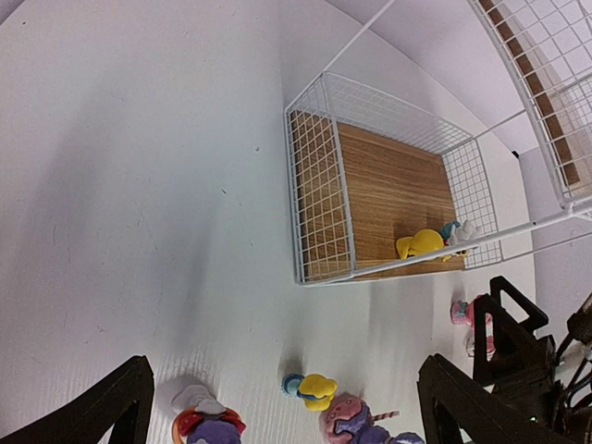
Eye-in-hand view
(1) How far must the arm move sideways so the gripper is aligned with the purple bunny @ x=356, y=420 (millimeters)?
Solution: 68 to the right
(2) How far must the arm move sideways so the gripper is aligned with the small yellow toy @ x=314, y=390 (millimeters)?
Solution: 23 to the right
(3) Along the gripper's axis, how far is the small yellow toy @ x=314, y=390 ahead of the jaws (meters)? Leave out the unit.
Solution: 0.084
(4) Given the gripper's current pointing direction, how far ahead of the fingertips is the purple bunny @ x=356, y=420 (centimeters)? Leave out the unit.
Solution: 8.6
